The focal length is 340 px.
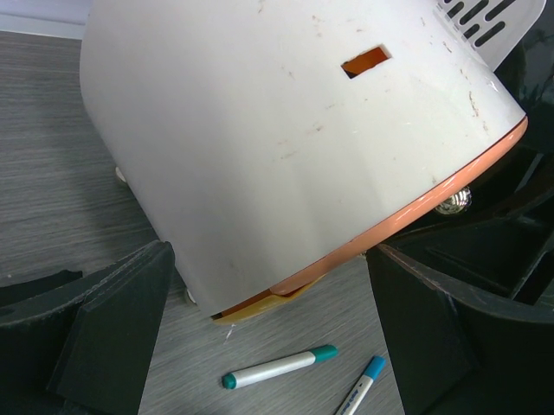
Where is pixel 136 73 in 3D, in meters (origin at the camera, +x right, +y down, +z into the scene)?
(-0.067, -0.064, 0.160)

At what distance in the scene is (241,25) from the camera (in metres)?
0.14

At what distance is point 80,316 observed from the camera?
3.13 inches

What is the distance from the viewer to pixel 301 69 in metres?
0.13

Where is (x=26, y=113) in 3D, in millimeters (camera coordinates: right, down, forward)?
(-218, -83, 291)

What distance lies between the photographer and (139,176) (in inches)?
7.29

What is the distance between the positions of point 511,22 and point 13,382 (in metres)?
0.37

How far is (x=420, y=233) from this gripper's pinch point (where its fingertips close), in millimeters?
109

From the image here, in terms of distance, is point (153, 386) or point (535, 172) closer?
point (535, 172)

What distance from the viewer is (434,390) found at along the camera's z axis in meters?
0.09

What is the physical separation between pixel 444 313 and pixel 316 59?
0.10 meters

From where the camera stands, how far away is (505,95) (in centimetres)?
16.3

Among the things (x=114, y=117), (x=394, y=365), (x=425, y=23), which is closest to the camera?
(x=394, y=365)

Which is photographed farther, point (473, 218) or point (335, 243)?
point (473, 218)

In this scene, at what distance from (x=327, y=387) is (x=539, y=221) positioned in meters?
0.25

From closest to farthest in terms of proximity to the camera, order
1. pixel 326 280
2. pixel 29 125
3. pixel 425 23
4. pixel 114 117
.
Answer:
pixel 425 23 < pixel 114 117 < pixel 29 125 < pixel 326 280

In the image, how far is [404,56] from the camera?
0.455ft

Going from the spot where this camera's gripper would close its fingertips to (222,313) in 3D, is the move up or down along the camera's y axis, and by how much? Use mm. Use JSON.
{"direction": "down", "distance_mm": 38}

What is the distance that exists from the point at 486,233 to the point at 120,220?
0.912 feet

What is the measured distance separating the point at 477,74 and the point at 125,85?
0.548ft

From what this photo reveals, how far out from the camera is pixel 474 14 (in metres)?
0.29

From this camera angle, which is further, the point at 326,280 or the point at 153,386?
the point at 326,280

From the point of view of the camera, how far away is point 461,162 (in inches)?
5.16

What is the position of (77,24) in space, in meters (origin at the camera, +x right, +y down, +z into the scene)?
(-0.209, -0.193, 0.350)

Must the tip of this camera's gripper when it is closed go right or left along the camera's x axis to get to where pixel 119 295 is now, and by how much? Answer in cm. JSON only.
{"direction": "left", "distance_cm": 4.3}

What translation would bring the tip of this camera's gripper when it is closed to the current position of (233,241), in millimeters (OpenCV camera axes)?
(-17, -4, 3)

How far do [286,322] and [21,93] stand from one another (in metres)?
0.32
